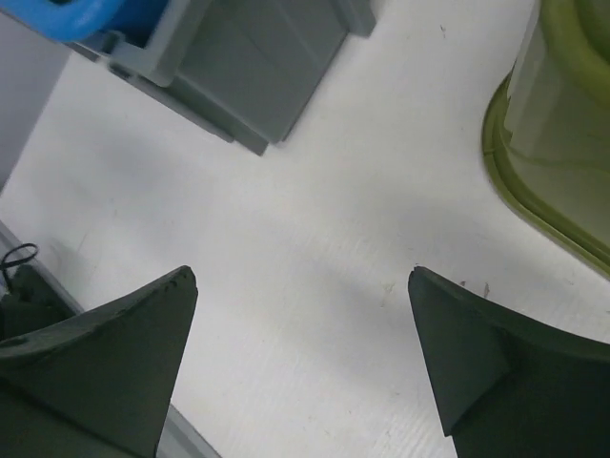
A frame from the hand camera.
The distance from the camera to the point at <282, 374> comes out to 0.307 m.
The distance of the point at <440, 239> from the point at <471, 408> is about 0.191 m.
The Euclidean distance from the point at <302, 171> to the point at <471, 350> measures 0.256 m.
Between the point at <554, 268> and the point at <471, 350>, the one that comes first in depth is the point at <471, 350>.
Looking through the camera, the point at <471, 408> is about 0.096 m away.
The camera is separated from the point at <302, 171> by 0.332 m.
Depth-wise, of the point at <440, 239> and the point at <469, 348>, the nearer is the point at <469, 348>.
